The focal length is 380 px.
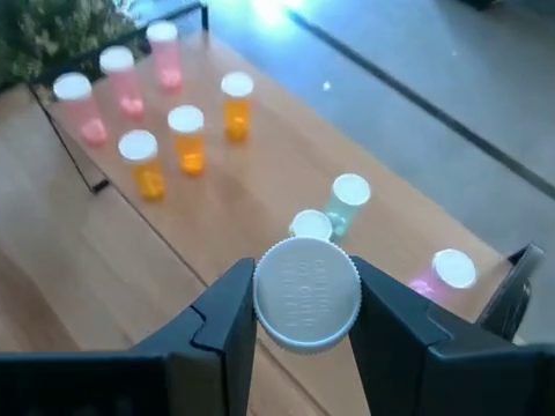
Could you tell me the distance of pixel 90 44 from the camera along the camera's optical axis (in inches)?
15.40

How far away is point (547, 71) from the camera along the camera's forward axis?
2166 millimetres

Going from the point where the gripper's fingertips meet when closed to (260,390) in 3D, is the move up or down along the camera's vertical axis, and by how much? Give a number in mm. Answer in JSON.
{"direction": "down", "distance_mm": 169}

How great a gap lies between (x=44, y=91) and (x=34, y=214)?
161 millimetres

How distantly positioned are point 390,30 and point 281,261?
245.9 centimetres

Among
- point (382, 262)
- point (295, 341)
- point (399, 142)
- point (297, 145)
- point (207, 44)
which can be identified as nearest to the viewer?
point (295, 341)

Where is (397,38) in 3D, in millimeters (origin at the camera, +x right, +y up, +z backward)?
(690, 979, -2180)

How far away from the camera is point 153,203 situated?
1.025 ft

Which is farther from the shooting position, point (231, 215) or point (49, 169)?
point (49, 169)

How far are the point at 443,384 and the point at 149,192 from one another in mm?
283

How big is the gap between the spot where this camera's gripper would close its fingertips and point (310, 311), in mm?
24

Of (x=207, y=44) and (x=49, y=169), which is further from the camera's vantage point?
(x=49, y=169)

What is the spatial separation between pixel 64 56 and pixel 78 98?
141 millimetres

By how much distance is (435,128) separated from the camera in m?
1.839

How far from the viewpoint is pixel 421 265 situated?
0.310 metres

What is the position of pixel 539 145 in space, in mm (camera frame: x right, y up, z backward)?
(1281, 309, -1859)

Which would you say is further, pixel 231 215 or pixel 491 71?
pixel 491 71

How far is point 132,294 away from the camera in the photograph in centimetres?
42.0

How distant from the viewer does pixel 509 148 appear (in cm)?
182.3

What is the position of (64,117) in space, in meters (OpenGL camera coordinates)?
(-0.203, 0.086, -0.350)

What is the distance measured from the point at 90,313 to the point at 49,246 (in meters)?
0.102

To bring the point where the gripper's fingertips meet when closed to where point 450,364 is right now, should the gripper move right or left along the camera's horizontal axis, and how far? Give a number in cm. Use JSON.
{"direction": "right", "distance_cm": 1.7}

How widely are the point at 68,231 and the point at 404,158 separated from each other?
5.041 feet

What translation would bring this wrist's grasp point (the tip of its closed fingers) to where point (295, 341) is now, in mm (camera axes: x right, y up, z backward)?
(-4, -11, 26)

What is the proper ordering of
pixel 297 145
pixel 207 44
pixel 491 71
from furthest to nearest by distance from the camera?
pixel 491 71, pixel 207 44, pixel 297 145

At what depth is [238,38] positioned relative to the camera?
2045mm

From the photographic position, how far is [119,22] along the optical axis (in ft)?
1.326
